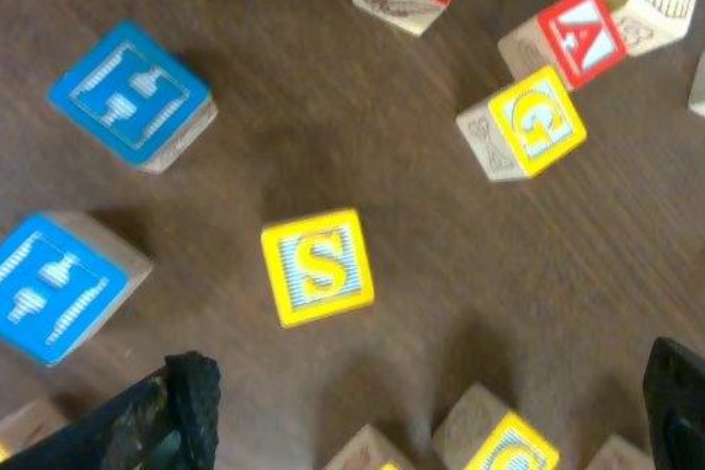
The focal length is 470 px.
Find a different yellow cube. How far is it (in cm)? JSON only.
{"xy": [314, 245], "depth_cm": 14.7}
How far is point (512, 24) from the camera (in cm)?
20.2
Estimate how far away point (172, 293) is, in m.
0.163
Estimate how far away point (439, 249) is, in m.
0.193
